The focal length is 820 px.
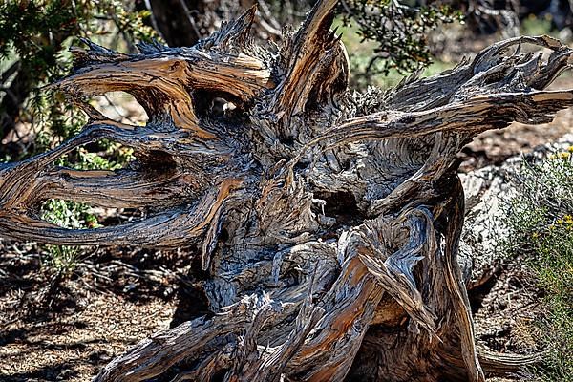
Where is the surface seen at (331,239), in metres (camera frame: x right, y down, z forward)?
(0.22, 0.24, 4.04)

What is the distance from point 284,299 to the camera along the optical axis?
150 inches

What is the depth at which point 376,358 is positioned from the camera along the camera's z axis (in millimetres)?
4086

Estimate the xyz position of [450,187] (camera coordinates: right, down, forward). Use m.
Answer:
(0.82, -0.02, 4.09)

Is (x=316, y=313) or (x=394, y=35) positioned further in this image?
(x=394, y=35)

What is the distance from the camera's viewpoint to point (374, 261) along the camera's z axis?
368 centimetres

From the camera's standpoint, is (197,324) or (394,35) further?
(394,35)

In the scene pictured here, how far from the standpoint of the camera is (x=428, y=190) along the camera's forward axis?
403 centimetres

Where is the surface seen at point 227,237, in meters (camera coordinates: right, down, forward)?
(-0.30, 0.24, 4.17)

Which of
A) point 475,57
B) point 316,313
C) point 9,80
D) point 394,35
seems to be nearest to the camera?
point 316,313

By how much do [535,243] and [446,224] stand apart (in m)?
0.82

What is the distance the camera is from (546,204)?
457 centimetres

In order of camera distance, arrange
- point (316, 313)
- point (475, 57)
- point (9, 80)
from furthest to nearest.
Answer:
1. point (9, 80)
2. point (475, 57)
3. point (316, 313)

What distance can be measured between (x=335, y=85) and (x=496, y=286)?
1674mm

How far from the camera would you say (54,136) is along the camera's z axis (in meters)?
5.41

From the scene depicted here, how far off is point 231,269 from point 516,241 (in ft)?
5.83

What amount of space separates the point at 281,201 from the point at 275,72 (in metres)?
0.69

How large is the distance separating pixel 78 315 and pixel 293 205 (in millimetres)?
1613

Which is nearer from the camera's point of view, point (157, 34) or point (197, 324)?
point (197, 324)

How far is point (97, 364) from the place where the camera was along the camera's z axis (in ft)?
13.7

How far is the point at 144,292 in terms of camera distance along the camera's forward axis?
511 centimetres

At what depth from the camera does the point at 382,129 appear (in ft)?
12.1

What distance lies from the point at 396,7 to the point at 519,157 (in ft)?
5.24
